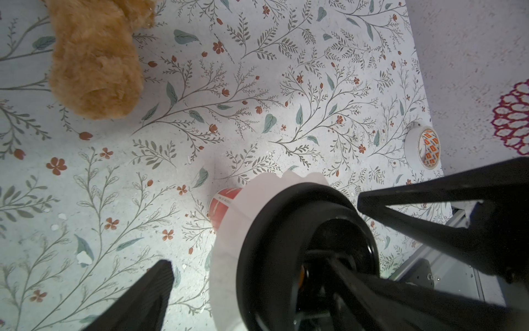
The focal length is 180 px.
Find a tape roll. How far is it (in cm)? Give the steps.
Location: (421, 143)
Edge pixels: (422, 127), (422, 169)
Size in pixels = 169 - 127 = 42 px
True size ≈ 8.7 cm
Depth = focal length · true size / size in pixels = 180 · 8.7 / 42 = 37.3 cm
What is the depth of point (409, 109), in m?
0.394
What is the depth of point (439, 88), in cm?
44.5
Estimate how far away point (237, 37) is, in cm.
26.4
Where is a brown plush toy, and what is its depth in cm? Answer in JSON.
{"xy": [96, 76], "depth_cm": 15.2}
